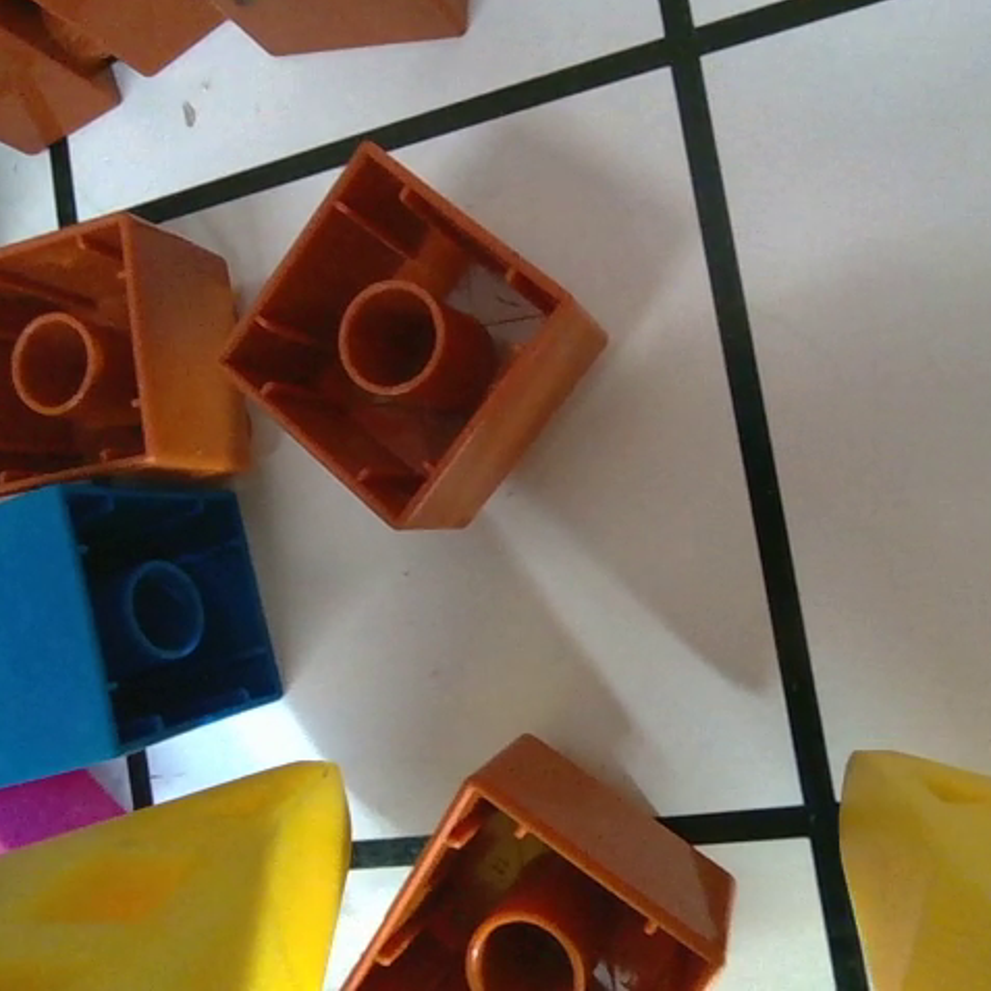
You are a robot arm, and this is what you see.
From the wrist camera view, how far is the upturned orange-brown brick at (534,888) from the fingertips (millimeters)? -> 12 millimeters
